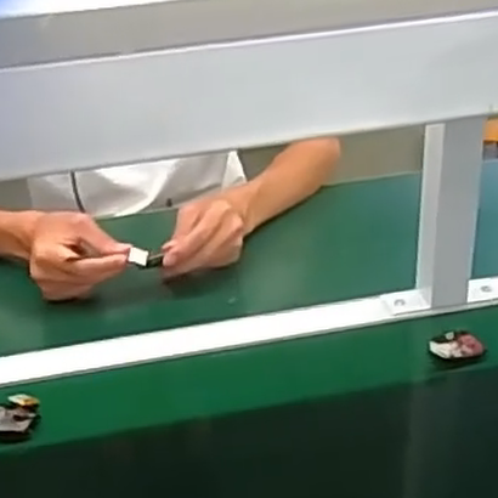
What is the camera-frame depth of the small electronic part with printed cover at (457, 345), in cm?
80.1
